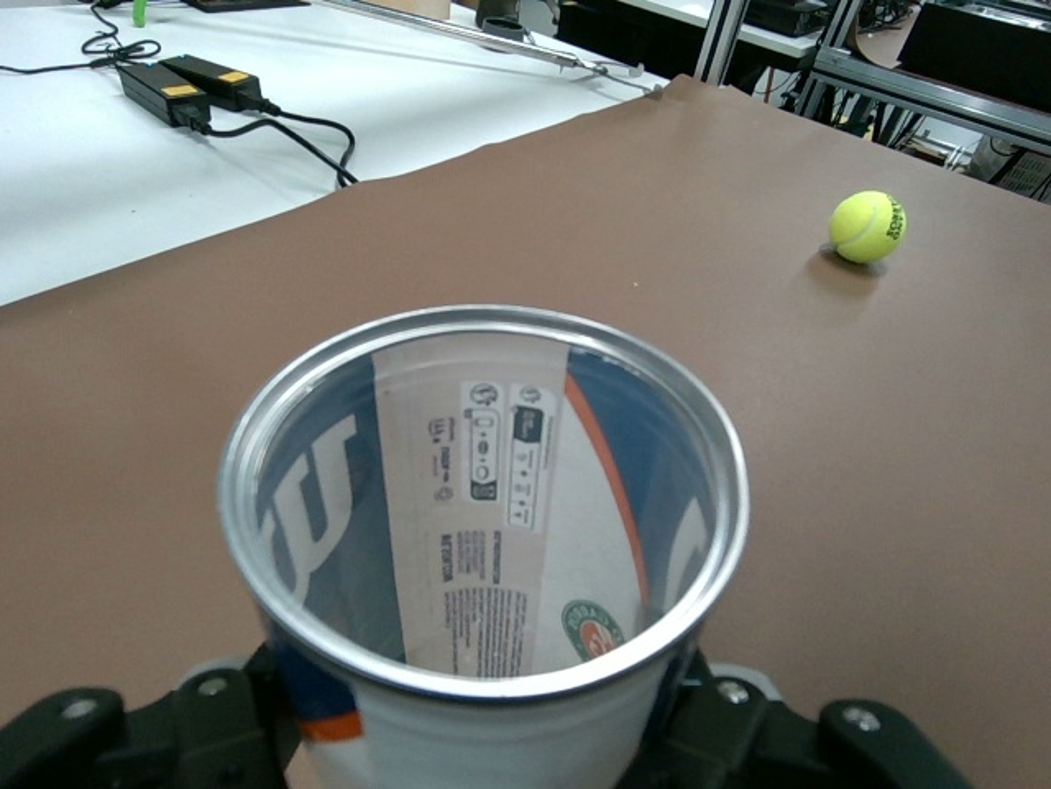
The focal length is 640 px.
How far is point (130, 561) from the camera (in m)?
0.29
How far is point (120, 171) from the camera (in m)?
0.58
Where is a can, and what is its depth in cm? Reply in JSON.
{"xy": [483, 502], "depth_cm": 16.4}
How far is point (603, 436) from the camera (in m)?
0.14
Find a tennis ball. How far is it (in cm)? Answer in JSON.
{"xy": [866, 226], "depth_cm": 60.1}
